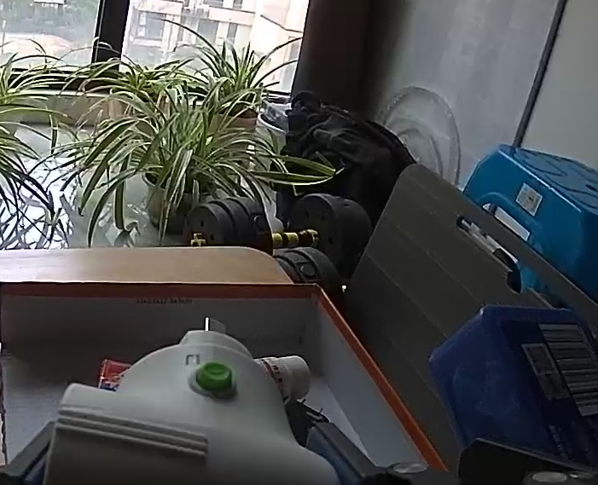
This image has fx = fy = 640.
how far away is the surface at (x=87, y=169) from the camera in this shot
1.19 meters
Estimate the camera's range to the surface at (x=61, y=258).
0.49 meters
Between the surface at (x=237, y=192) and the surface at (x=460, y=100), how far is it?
0.60 meters
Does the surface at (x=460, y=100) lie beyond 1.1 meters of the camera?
yes
